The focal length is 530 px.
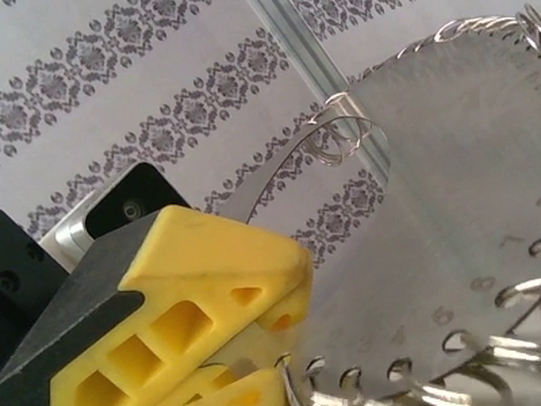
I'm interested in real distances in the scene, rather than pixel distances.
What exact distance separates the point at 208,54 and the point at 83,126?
0.638 feet

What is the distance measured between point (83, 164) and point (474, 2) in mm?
504

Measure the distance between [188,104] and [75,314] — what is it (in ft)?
2.151

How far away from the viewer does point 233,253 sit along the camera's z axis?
11.8 cm

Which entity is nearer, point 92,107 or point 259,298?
point 259,298

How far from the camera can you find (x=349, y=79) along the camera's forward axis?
30.68 inches

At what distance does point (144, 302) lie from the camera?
109 mm

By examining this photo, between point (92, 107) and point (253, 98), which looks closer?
point (92, 107)

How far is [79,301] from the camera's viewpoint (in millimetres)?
118

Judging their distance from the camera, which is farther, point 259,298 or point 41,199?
point 41,199

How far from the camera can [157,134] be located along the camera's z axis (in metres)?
0.733

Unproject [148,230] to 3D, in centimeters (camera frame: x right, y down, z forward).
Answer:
(-2.8, 0.6, 12.7)

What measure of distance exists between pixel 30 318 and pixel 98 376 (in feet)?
0.148

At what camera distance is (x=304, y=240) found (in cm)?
82.7

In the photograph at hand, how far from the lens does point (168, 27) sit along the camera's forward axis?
72.5cm

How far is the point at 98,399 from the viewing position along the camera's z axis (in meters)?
0.118

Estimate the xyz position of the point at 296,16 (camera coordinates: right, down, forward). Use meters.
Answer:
(0.038, -0.266, 0.756)
